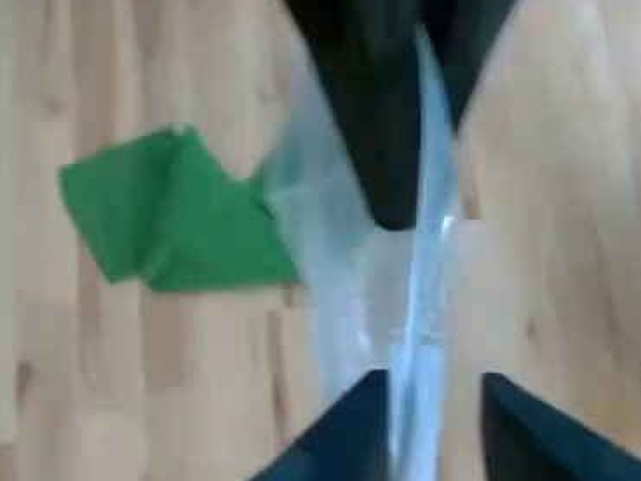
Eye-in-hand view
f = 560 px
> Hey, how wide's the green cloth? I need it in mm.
For the green cloth, the width is 130 millimeters.
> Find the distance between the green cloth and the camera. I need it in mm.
The green cloth is at a depth of 401 millimeters.
